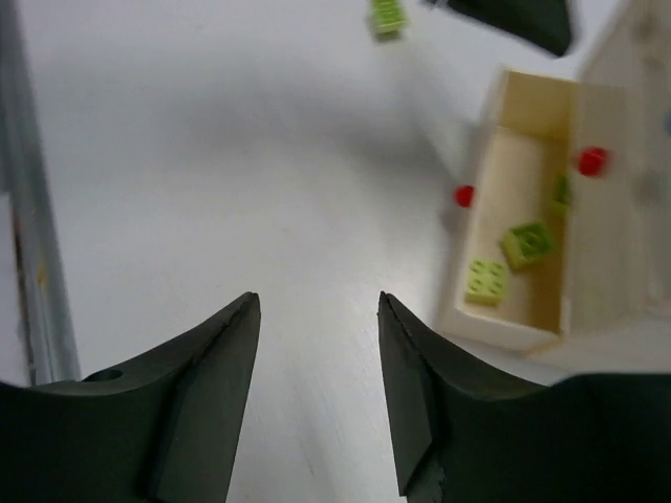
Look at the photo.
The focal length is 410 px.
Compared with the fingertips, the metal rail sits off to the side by 12.4 inches left.
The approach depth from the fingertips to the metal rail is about 8.6 inches.
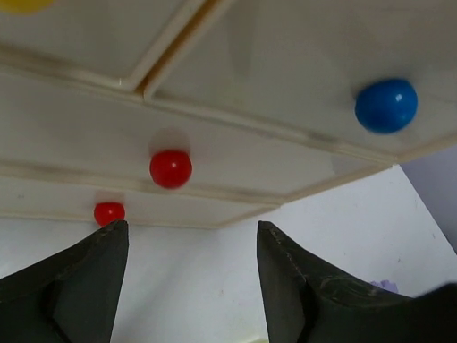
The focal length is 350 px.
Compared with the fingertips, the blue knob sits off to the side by 2.5 inches right.
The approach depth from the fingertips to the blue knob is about 0.4 inches.
